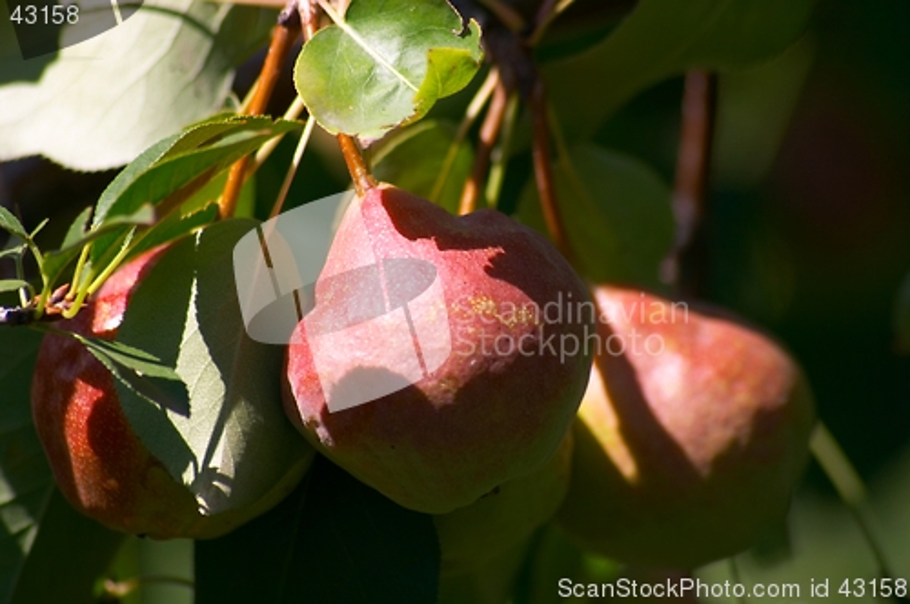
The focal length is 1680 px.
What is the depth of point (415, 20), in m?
0.361
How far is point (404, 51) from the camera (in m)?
0.357
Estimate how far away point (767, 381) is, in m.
0.437
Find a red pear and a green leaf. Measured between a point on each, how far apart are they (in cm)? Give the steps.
Red pear: at (439, 352), depth ~ 34.4 cm
Green leaf: at (212, 375), depth ~ 35.7 cm
Offset across the image ~ 4.9 cm
Depth offset = 35.7 - 34.4 = 1.3 cm
Distance = sqrt(offset across the image**2 + depth offset**2) = sqrt(4.9**2 + 1.3**2) = 5.1 cm
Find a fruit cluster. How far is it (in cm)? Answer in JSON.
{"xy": [475, 419], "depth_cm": 34.6}
